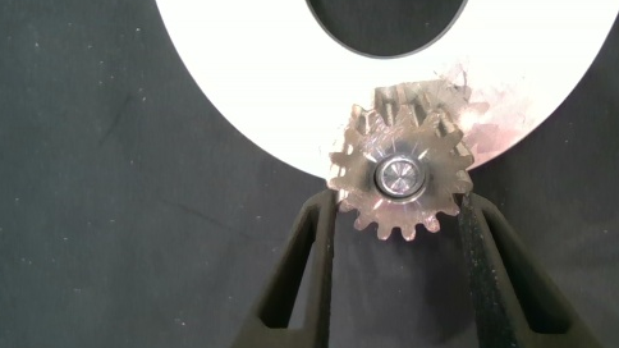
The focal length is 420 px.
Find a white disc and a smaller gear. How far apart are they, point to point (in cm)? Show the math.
White disc: at (283, 79), depth: about 13.0 cm
Smaller gear: at (403, 160), depth: about 11.3 cm
Difference across the image: about 4.5 cm
Depth difference = 13.0 - 11.3 = 1.7 cm
Distance = sqrt(difference across the image^2 + depth difference^2) = sqrt(4.5^2 + 1.7^2) = 4.8 cm
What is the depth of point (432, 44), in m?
0.126
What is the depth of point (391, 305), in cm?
18.4
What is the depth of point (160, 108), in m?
0.143
